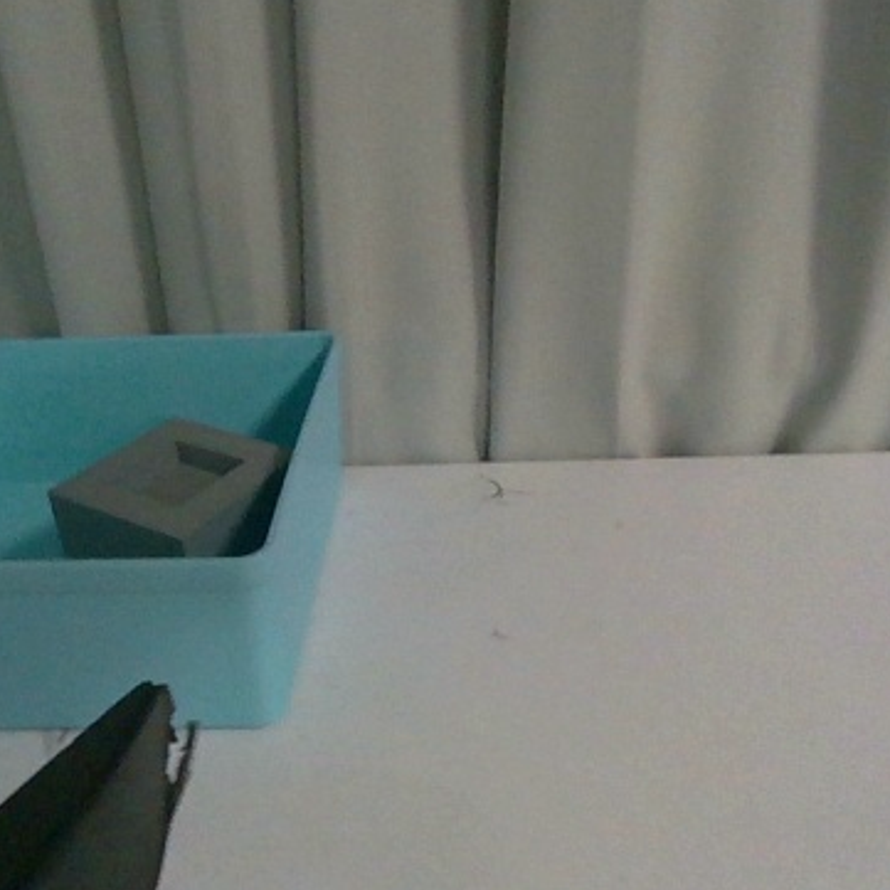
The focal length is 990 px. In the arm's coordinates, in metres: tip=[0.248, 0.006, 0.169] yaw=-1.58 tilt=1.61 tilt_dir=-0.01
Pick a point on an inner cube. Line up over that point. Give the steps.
Inner cube: pixel (168, 491)
Spot straight below the gripper: below the image
Gap right in the image ≈ -0.157 m
Gap up in the image ≈ 0.351 m
Image right, in the arm's axes = (cos(yaw), sin(yaw)) = (cos(-1.58), sin(-1.58)) = (-0.009, -1.000)
Image up, in the arm's axes = (-sin(yaw), cos(yaw)) = (1.000, -0.009)
Move = gap right * image right + gap up * image up = -0.157 * (-0.009, -1.000) + 0.351 * (1.000, -0.009) = (0.352, 0.154) m
New position = tip + move = (0.248, 0.006) + (0.352, 0.154) = (0.600, 0.160) m
Length of the move = sqrt(0.352^2 + 0.154^2) = 0.384 m
Already lined up (within 0.02 m)? 0.384 >= 0.02, so no
